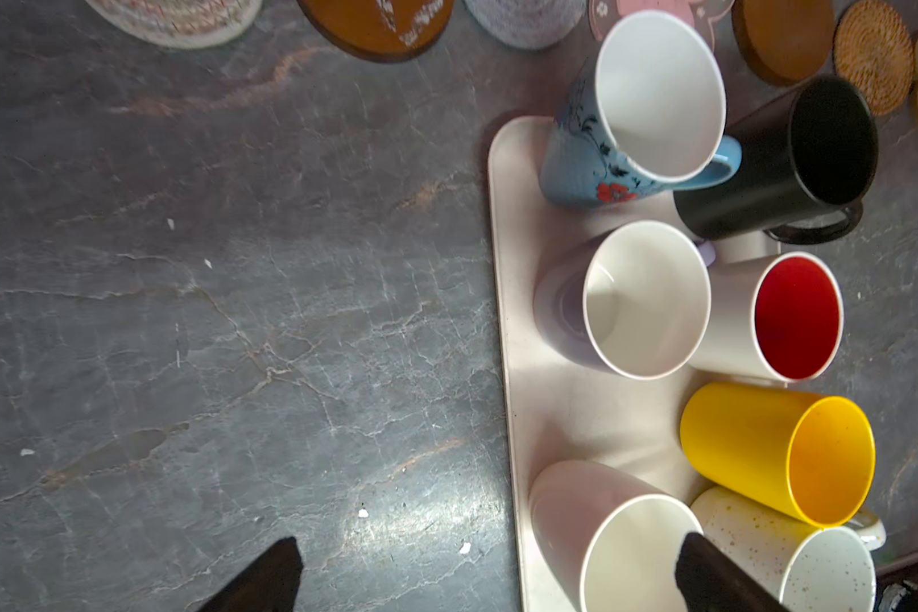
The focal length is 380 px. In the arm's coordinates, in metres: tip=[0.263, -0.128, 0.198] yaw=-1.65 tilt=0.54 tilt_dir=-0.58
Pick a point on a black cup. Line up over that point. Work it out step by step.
Black cup: at (794, 176)
Where the gripper would land: (416, 415)
Gap right in the picture ≈ 0.222 m
Gap up in the picture ≈ 0.144 m
Picture right, in the arm's axes = (cos(yaw), sin(yaw)) = (cos(-1.65), sin(-1.65)) = (-0.079, -0.997)
Picture up, in the arm's axes = (-sin(yaw), cos(yaw)) = (0.997, -0.079)
Move = gap right × picture right + gap up × picture up = 0.222 × (-0.079, -0.997) + 0.144 × (0.997, -0.079) = (0.126, -0.233) m
New position = tip + move = (0.263, -0.128) + (0.126, -0.233) = (0.389, -0.361) m
Length of the move = √(0.126² + (-0.233)²) = 0.265 m
Lined up before moving (within 0.02 m)? 0.265 ≥ 0.02, so no
